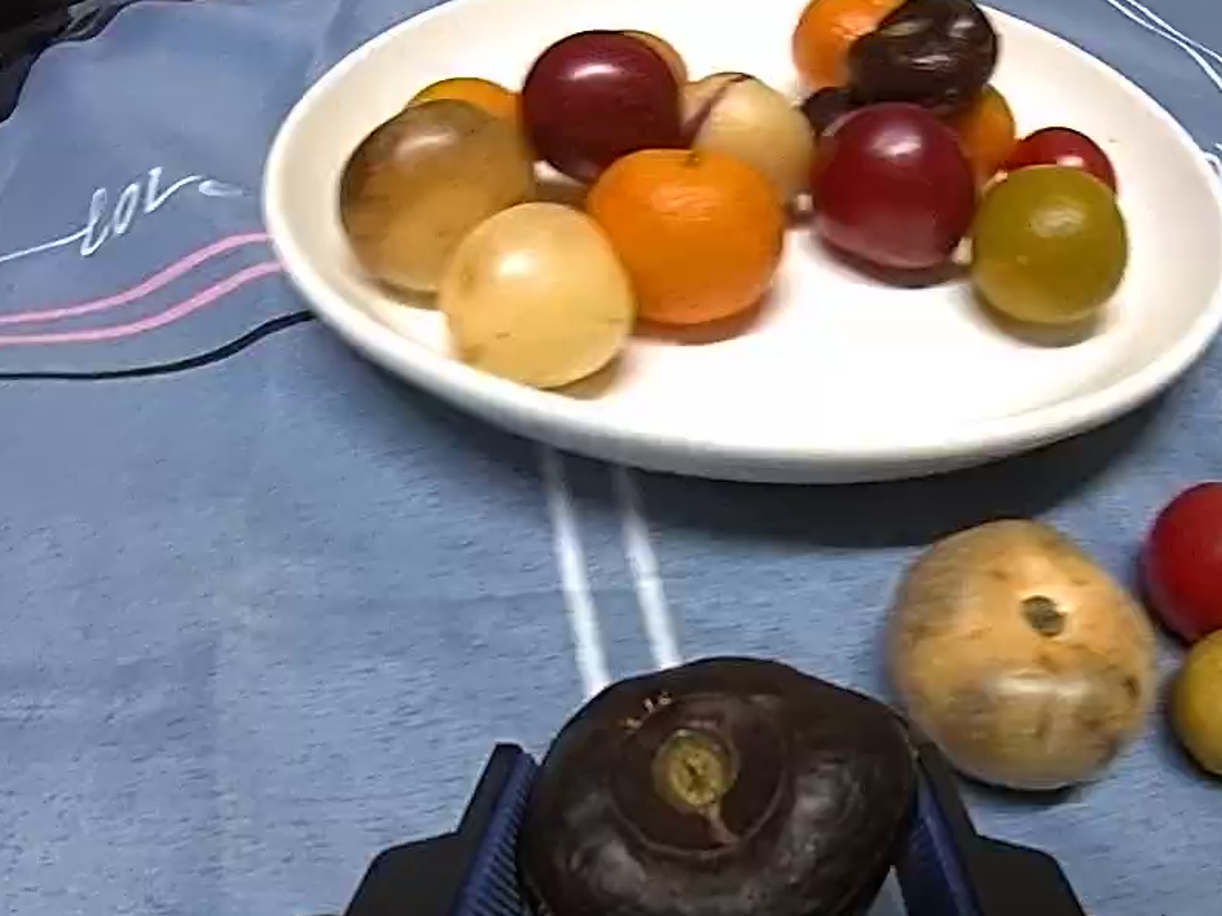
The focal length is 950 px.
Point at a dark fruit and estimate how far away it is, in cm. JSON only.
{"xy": [714, 822], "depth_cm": 10.1}
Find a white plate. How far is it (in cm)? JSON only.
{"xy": [852, 376], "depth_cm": 20.4}
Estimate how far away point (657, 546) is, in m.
0.179
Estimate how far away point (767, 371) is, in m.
0.204
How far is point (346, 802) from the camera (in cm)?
14.1
